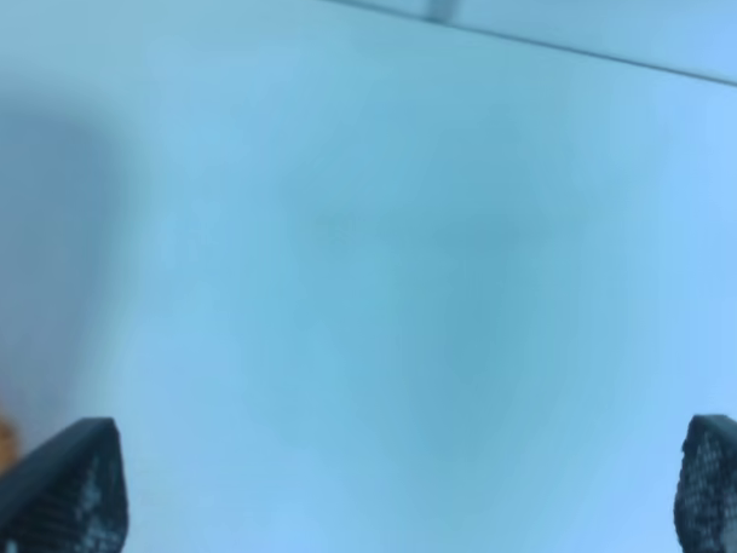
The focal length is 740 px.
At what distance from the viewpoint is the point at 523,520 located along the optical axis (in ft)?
1.031

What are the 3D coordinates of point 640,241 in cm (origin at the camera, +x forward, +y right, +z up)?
(32.0, 11.8, 1.5)

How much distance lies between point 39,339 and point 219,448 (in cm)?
9.1

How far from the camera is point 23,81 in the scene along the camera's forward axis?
32.9 cm

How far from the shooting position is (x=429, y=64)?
0.326m

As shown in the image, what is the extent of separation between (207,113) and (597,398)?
210mm

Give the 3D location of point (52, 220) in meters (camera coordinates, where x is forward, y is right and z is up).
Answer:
(0.326, -0.137, 0.024)

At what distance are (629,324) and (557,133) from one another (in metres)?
0.089

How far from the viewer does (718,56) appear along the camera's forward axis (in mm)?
319

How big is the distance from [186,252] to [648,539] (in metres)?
0.232

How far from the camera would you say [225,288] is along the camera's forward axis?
1.055 feet

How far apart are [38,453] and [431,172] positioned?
243 mm

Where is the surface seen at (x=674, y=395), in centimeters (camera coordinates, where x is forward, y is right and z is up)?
(31.6, 13.1, -5.1)

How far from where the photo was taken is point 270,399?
31.9 centimetres

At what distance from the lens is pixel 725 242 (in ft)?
1.047

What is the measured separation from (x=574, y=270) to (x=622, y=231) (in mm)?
27

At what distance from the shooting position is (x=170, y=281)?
322 millimetres

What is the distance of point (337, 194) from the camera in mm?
323
